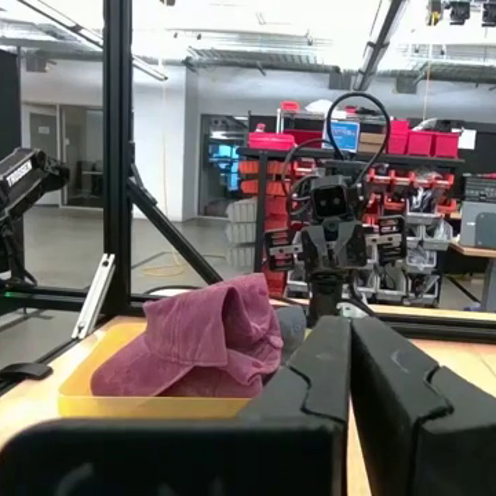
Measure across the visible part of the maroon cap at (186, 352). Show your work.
True span ≈ 9.0 cm
Edge pixels: (186, 292), (186, 396)
Span in the image = 396 − 292 = 104 px
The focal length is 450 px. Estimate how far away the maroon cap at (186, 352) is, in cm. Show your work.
Depth = focal length × true span ÷ span in the image = 450 × 9.0 ÷ 104 = 38.9 cm
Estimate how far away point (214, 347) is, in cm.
37.0
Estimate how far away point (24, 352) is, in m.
2.186
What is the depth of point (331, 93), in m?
4.385
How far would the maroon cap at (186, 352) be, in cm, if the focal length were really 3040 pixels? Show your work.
Depth = focal length × true span ÷ span in the image = 3040 × 9.0 ÷ 104 = 263.1 cm
